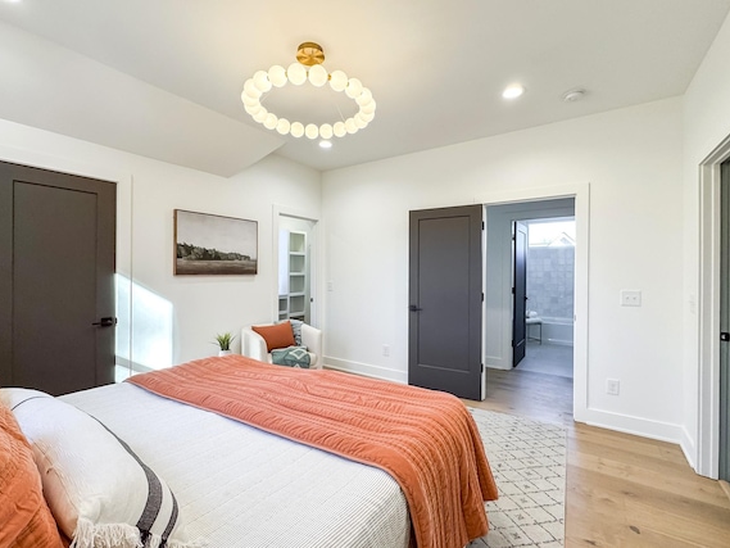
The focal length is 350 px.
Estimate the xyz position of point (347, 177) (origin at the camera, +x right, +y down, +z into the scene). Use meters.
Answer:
(-0.24, -1.26, 4.64)

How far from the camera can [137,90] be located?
256cm

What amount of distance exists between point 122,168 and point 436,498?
10.7ft

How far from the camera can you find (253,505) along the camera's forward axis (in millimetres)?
966

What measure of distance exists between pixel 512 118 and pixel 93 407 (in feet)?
11.9

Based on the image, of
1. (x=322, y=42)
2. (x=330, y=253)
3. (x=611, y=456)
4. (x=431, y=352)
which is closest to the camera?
(x=322, y=42)

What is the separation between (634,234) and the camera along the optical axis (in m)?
2.92

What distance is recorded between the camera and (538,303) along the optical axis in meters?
7.48

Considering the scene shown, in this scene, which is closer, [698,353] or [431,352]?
[698,353]

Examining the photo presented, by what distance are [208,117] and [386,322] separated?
2834 mm

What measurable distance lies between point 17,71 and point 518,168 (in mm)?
3847

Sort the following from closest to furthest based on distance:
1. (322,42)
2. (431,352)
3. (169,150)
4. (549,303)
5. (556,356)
(322,42), (169,150), (431,352), (556,356), (549,303)

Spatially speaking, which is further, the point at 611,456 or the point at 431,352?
the point at 431,352

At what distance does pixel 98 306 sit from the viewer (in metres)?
2.81

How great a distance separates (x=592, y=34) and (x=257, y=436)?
2.76 metres

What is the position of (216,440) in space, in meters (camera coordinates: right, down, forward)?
(-0.56, 0.63, 1.32)

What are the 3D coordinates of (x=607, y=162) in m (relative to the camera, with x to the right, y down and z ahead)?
(2.07, -0.95, 3.04)

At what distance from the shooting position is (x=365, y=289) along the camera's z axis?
4477mm

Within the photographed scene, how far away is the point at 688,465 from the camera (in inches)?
95.9

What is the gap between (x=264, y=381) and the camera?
1896 millimetres

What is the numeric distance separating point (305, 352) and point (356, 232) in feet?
5.50

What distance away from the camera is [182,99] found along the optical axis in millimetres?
2786

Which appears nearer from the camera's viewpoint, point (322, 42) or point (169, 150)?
point (322, 42)
